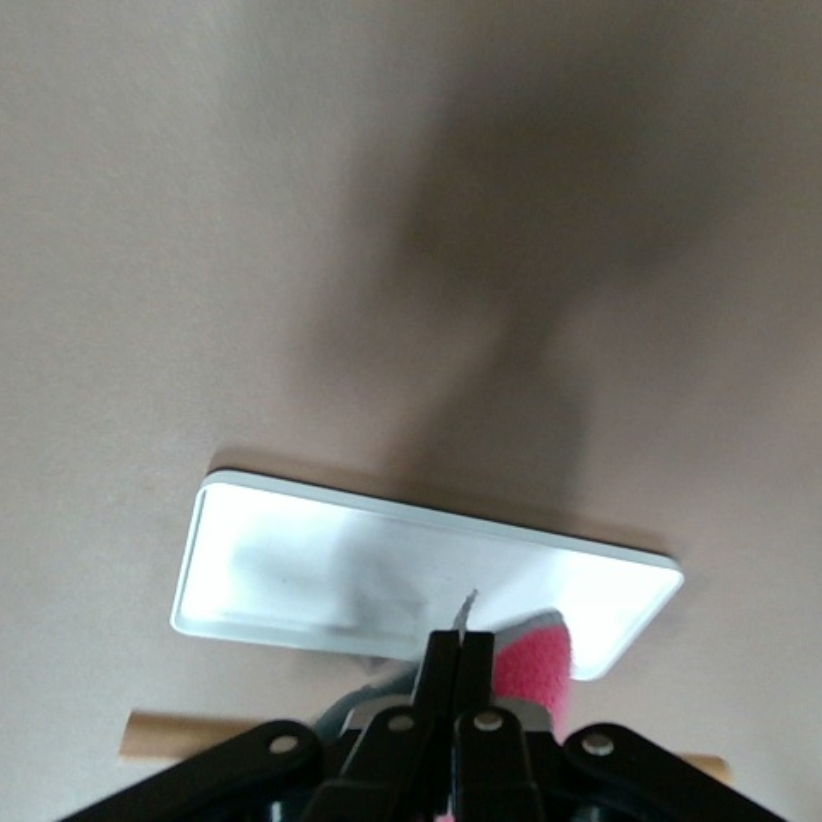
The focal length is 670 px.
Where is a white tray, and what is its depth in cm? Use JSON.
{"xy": [293, 564], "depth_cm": 31.1}
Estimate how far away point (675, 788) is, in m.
0.098
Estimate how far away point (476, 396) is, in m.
0.269
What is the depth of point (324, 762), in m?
0.112
